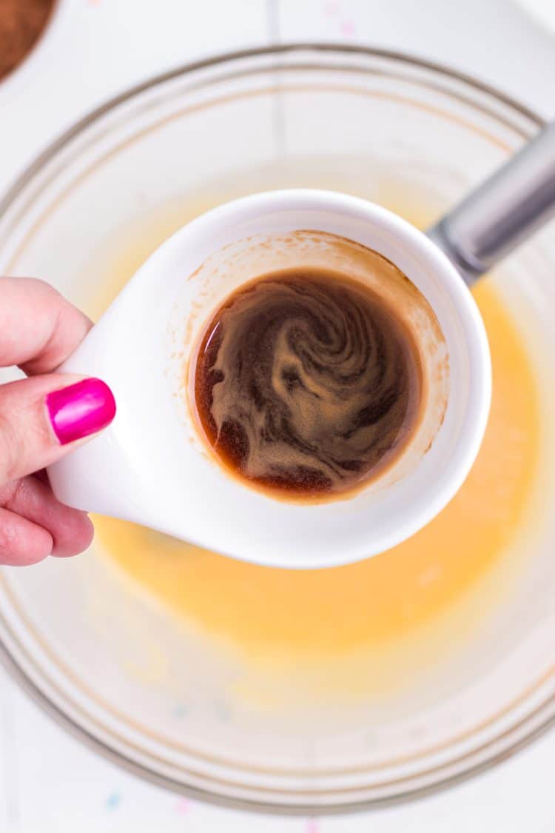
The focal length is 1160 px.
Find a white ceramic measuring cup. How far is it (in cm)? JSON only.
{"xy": [165, 426], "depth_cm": 25.1}
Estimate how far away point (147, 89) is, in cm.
28.4
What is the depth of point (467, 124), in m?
0.29
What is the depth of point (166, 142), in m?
0.29
